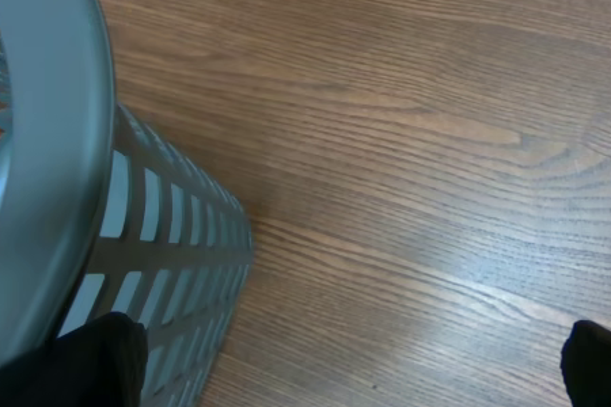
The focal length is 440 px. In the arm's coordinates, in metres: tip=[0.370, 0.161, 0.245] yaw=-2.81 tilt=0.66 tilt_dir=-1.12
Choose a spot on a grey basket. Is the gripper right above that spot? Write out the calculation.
Grey basket: pixel (60, 196)
Going straight down, the gripper lands at: (377, 291)
Error right in the image ~ -0.050 m
Error up in the image ~ 0.027 m
Image right, in the arm's axes = (cos(yaw), sin(yaw)) = (cos(-2.81), sin(-2.81)) = (-0.946, -0.326)
Image up, in the arm's axes = (-sin(yaw), cos(yaw)) = (0.326, -0.946)
Move = error right * image right + error up * image up = -0.050 * (-0.946, -0.326) + 0.027 * (0.326, -0.946) = (0.056, -0.009) m
New position = tip + move = (0.370, 0.161) + (0.056, -0.009) = (0.426, 0.152) m
Length of the move = sqrt(0.056**2 + (-0.009)**2) = 0.057 m
Lined up (within 0.02 m)? 0.057 >= 0.02, so no
